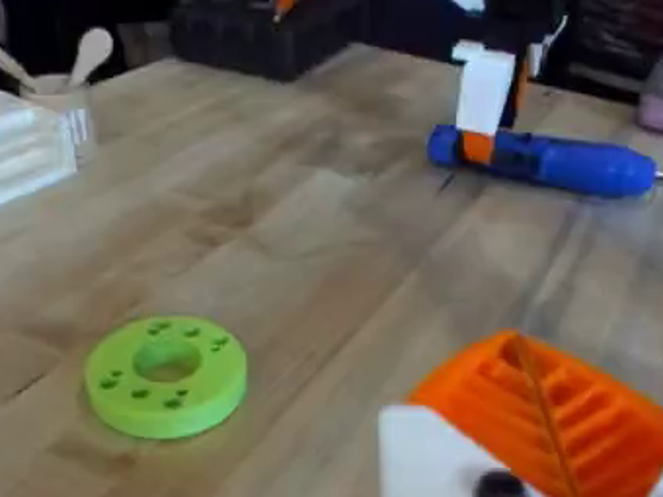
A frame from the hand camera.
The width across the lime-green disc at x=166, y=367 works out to 8.8cm.
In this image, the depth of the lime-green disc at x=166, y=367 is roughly 42.4cm.
